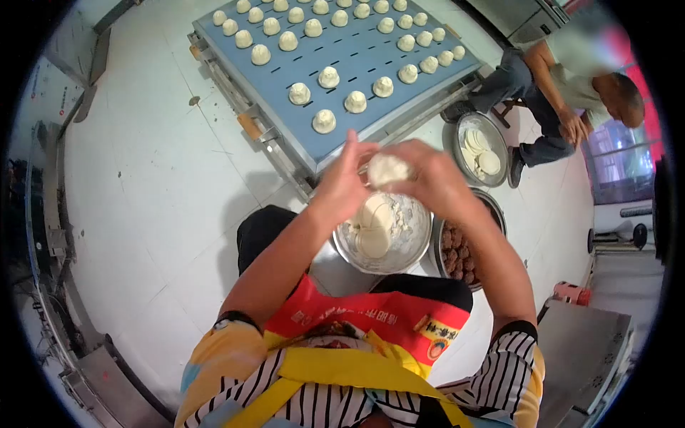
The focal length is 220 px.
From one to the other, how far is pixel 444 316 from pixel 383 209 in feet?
1.537

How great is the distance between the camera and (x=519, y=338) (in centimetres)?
17.5

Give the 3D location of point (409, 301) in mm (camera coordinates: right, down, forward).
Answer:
(178, 216, 477)

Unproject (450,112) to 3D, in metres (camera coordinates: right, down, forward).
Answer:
(0.570, -0.495, 0.900)

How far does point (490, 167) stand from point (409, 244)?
0.625 m

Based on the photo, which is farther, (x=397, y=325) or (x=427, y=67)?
(x=427, y=67)

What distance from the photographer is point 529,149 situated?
0.830 meters

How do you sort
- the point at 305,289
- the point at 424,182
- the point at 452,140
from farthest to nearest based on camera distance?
the point at 452,140 > the point at 305,289 > the point at 424,182

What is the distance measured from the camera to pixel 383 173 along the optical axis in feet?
0.949

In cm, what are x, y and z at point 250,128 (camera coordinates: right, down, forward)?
(-25.1, -24.4, 56.8)

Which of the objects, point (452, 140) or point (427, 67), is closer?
point (427, 67)

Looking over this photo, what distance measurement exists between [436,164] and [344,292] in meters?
0.698

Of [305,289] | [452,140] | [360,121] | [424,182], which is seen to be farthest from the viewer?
[452,140]

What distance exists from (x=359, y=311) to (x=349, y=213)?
342 millimetres

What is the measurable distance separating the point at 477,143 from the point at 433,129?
0.265 m

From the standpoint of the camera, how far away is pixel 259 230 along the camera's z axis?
0.619 m

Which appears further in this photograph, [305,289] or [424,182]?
[305,289]

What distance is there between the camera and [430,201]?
0.243 metres

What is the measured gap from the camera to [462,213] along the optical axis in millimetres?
227

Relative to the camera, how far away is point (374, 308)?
1.796 feet

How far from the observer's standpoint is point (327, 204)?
287 mm

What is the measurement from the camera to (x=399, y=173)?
10.80 inches

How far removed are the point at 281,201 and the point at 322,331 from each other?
57.0 centimetres
